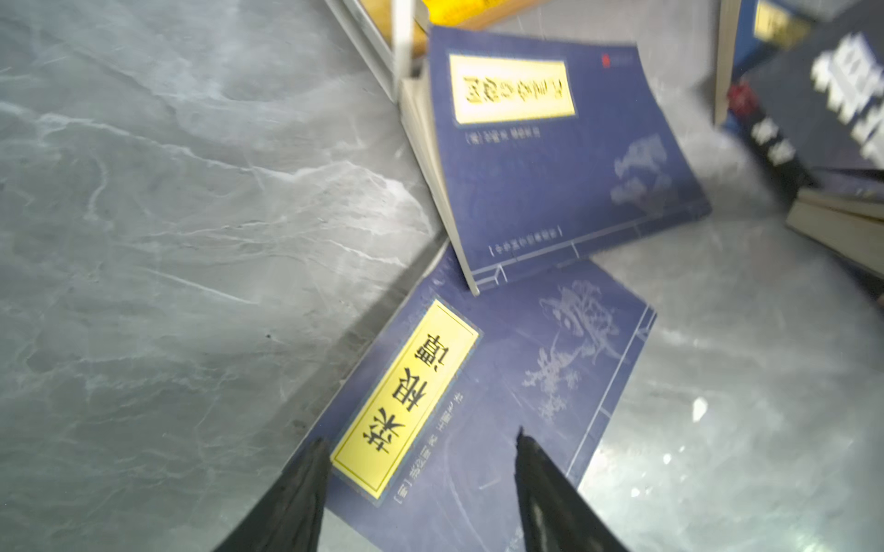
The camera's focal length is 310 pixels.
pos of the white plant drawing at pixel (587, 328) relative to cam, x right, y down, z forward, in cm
[9.7, 2.7, 18.2]

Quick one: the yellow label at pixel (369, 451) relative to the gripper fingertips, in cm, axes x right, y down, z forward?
[-2.5, 2.6, 5.5]

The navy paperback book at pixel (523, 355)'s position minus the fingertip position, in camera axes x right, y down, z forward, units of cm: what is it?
[5.7, -1.1, 8.0]

